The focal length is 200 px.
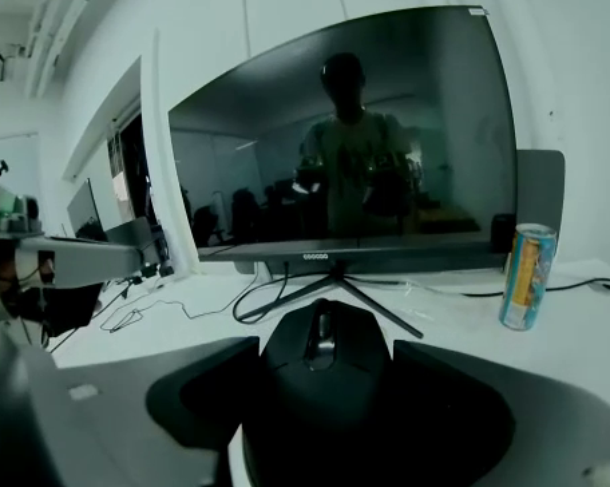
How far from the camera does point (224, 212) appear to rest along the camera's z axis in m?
0.387

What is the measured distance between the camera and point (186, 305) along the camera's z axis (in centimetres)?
48.5

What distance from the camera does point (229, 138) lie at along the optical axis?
327 millimetres

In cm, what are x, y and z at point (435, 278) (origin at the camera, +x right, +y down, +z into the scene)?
(26.2, 7.3, 35.5)

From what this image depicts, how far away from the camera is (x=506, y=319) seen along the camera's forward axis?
0.631ft

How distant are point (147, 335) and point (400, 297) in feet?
1.769

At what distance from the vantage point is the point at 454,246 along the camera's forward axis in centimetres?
24.2

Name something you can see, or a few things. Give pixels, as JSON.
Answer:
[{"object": "slim printed can", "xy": [526, 277]}]

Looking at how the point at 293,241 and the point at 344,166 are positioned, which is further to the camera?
the point at 293,241

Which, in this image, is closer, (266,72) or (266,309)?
(266,72)

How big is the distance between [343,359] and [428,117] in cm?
27.9

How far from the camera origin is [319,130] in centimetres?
26.4

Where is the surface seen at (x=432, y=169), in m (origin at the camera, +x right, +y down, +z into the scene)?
(0.164, -0.097, 0.222)

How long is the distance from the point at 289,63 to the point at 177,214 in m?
0.724

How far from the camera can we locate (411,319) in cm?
28.0

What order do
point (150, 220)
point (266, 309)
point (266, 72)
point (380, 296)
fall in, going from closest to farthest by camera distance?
1. point (266, 72)
2. point (380, 296)
3. point (266, 309)
4. point (150, 220)

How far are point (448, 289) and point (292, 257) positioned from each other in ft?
0.967

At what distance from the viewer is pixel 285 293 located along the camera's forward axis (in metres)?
0.443
